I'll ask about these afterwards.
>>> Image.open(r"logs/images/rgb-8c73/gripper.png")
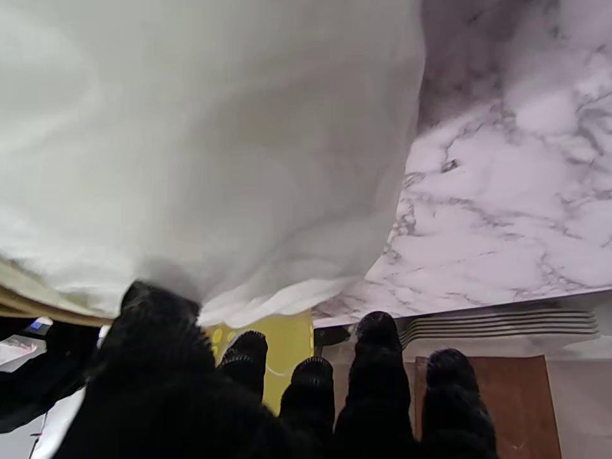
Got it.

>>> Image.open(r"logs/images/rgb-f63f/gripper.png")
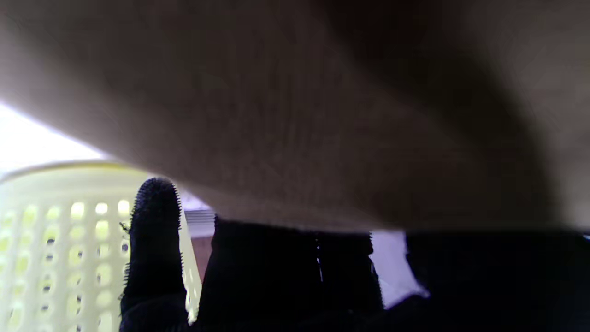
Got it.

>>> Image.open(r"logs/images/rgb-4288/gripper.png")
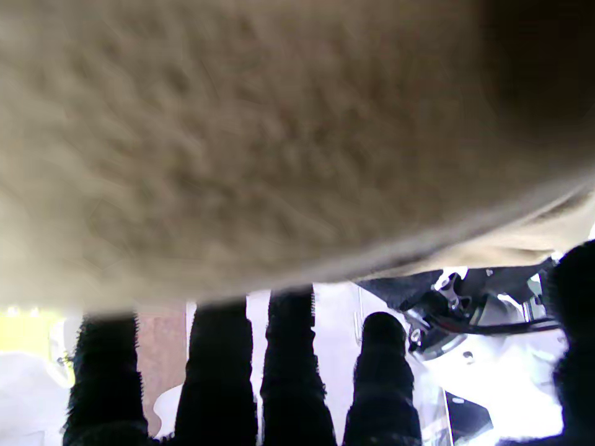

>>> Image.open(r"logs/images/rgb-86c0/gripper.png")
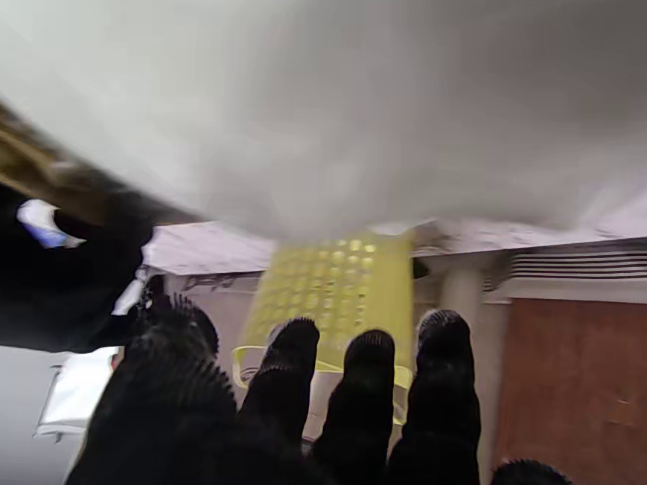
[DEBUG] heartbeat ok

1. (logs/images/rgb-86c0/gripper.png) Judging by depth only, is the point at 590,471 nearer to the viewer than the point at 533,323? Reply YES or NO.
YES
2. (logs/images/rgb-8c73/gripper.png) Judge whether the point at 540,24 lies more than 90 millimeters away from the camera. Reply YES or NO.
YES
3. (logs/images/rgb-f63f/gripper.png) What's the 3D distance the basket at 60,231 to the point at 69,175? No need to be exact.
49 millimeters
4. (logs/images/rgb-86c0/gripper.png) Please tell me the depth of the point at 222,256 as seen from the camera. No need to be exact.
778 millimeters
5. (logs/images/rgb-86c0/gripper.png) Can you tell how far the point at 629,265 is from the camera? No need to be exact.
419 millimeters
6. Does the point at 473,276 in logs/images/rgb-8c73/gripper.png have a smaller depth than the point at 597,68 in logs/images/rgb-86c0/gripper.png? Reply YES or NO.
NO
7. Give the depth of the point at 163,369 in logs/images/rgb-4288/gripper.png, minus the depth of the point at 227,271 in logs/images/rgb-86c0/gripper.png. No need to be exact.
-361 millimeters
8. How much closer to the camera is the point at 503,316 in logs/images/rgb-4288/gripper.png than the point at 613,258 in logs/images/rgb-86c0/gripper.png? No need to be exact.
197 millimeters
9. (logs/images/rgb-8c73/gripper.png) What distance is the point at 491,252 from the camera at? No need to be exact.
328 millimeters
